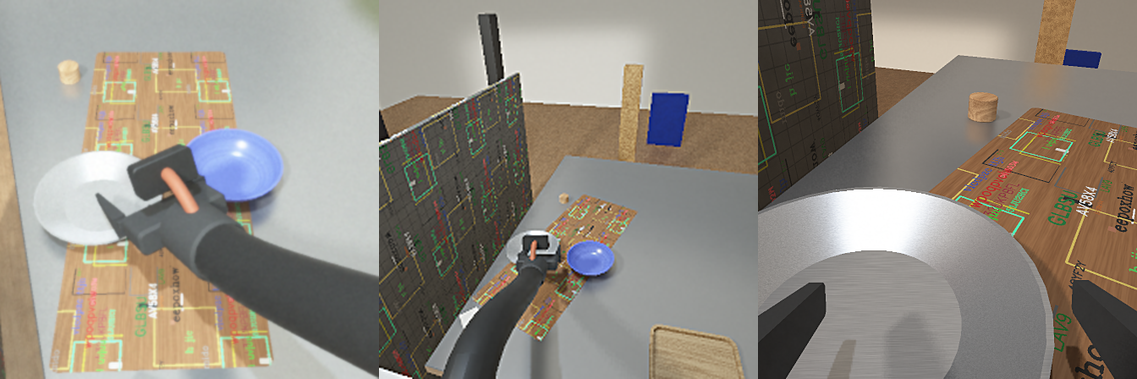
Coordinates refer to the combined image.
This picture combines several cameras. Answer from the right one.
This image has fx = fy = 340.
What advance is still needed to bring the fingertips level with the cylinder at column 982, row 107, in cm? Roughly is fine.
It's 28 cm.
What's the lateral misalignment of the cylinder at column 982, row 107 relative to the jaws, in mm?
Looks like 39 mm to the right.
